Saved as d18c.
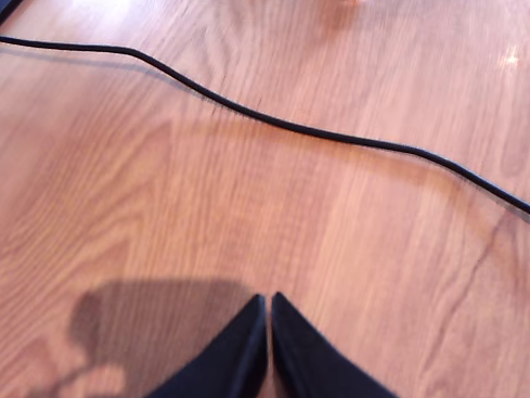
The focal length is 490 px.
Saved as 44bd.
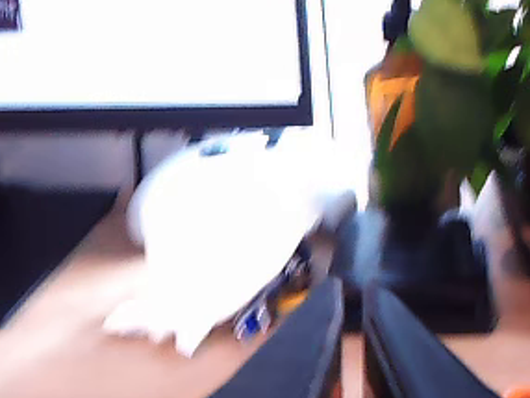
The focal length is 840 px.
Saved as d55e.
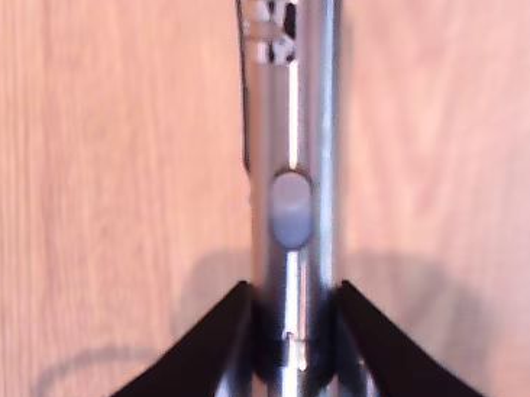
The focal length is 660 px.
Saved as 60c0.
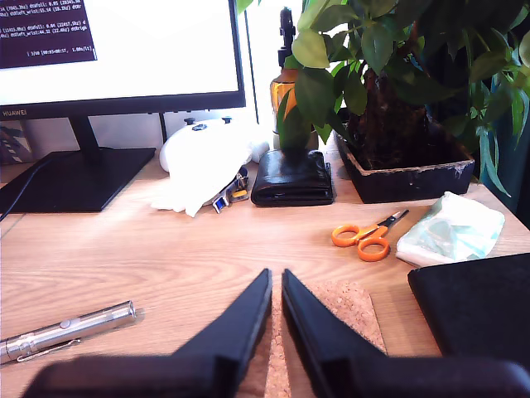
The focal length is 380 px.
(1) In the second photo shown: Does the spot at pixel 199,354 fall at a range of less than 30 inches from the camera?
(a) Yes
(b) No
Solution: a
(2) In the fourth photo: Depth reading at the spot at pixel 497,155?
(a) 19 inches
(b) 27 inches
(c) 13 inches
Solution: a
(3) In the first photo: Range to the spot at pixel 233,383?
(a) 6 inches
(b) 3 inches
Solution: b
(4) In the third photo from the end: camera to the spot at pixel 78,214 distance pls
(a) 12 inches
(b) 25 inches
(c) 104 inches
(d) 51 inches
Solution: b
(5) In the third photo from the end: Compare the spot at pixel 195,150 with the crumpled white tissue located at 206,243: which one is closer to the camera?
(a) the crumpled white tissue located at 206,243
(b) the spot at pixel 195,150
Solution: a
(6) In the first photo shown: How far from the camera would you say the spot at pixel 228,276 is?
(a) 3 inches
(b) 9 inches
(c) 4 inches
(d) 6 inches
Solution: b
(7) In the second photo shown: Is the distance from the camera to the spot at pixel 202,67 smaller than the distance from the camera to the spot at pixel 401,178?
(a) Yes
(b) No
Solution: a
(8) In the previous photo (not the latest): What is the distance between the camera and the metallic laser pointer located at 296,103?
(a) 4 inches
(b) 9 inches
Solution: a
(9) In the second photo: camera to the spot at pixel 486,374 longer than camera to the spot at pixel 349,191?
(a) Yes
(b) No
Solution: b
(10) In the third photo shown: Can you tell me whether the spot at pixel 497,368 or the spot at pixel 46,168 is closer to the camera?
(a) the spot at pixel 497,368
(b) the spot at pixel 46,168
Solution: b
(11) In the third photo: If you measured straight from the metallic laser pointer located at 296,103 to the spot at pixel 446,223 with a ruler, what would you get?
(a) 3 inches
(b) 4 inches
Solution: b
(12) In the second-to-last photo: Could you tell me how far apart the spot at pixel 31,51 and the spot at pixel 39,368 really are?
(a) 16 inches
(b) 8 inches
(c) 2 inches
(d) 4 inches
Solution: d
